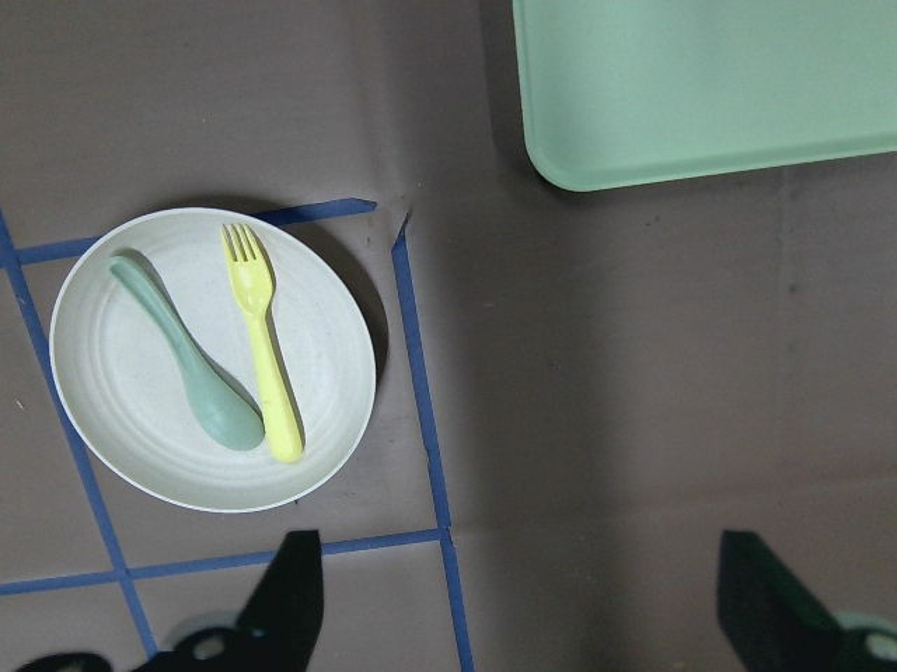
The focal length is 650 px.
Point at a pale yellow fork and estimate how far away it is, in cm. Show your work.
Position in the image: (262, 340)
Opposite edges: (241, 224), (289, 462)
Size in the image = √((289 − 241)² + (462 − 224)²) = 243 px
True size ≈ 16.1 cm
Depth = focal length × true size ÷ size in the image = 650 × 16.1 ÷ 243 = 43.1 cm
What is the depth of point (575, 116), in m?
0.386
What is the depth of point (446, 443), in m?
0.454
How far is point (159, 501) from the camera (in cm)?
46.7
